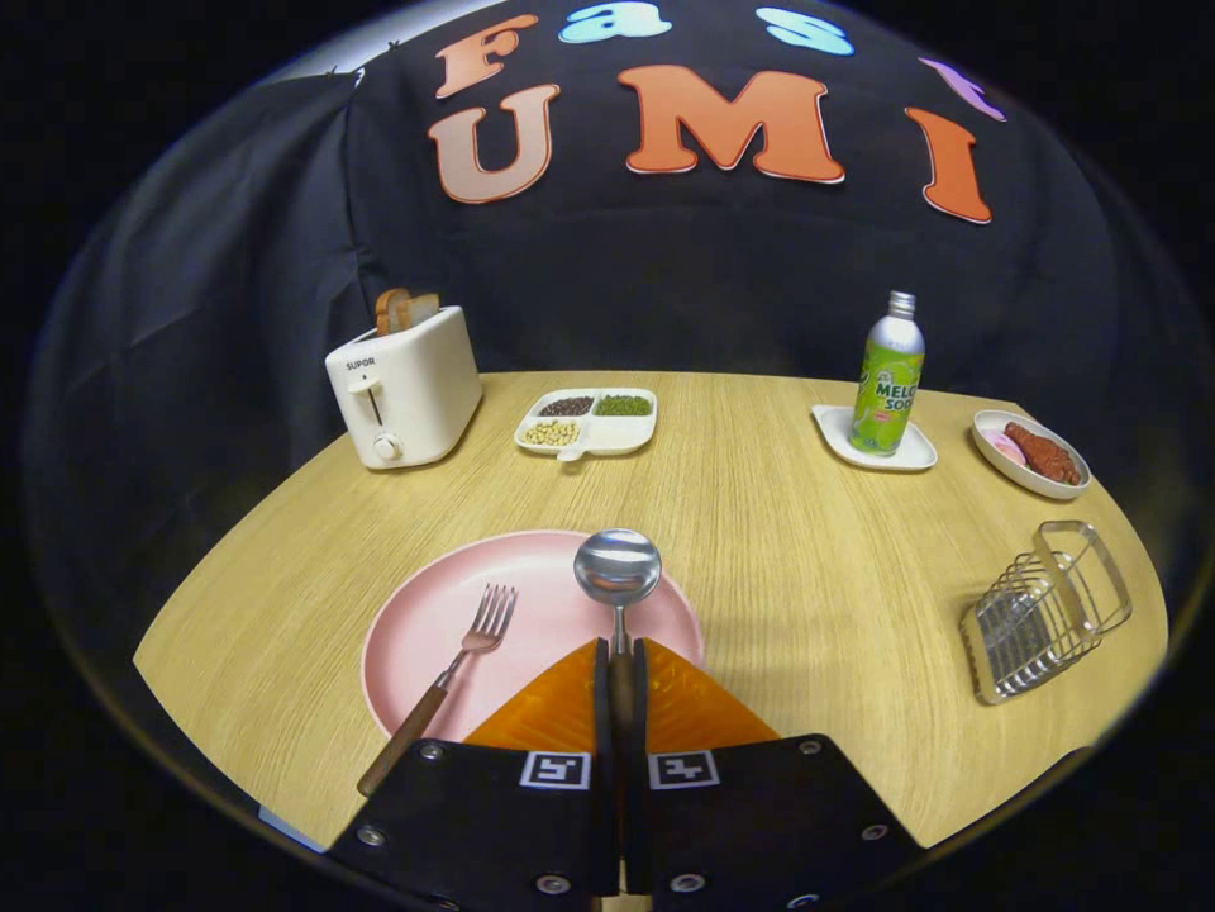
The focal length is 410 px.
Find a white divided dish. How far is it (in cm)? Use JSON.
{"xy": [587, 422], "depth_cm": 47.8}
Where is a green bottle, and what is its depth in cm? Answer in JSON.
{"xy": [889, 376], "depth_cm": 33.5}
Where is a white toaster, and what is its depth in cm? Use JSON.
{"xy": [405, 390], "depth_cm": 38.3}
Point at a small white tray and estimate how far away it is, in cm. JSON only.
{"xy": [910, 454], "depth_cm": 38.9}
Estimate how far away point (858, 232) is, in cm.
48.5
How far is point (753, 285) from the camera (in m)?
0.600
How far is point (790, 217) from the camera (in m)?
0.504
